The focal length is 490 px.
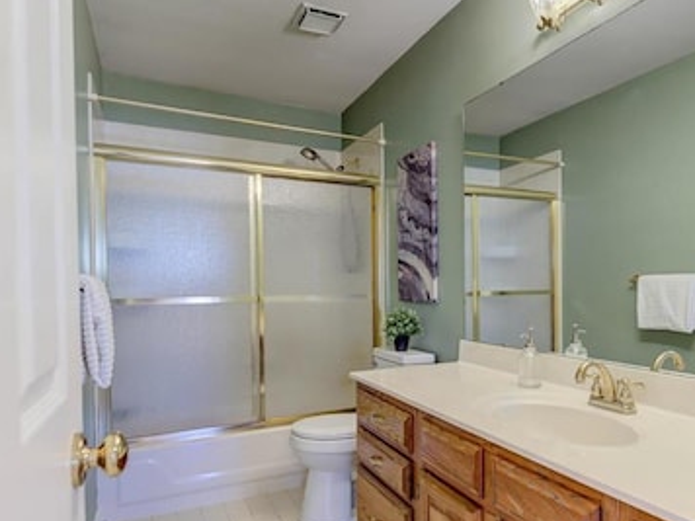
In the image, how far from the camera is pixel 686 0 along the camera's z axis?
49.3 inches

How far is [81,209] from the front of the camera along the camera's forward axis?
2.33m

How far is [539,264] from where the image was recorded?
1807mm

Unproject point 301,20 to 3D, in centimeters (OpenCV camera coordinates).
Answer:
(-19, -114, 250)

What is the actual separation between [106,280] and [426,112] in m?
1.90

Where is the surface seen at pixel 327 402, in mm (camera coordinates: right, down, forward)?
(-104, 931, 3186)

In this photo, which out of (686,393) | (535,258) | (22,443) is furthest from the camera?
(535,258)

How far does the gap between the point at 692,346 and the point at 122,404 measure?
2750mm

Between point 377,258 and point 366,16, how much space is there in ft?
4.63

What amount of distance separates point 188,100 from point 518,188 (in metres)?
2.39

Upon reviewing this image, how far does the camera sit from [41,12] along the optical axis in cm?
63

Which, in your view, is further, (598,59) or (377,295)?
(377,295)

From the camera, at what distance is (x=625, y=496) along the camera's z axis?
0.78 m

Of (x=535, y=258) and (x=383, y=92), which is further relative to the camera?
(x=383, y=92)

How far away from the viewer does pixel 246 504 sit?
2.76 metres

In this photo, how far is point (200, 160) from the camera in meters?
3.01

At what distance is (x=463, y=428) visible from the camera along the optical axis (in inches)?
49.8

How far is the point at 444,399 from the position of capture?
4.99 ft

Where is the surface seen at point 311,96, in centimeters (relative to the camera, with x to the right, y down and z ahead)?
(-20, -109, 348)

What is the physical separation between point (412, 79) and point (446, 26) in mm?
367

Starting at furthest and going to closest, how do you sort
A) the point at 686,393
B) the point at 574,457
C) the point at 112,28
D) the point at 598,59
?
the point at 112,28 → the point at 598,59 → the point at 686,393 → the point at 574,457

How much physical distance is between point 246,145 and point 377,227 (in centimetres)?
108
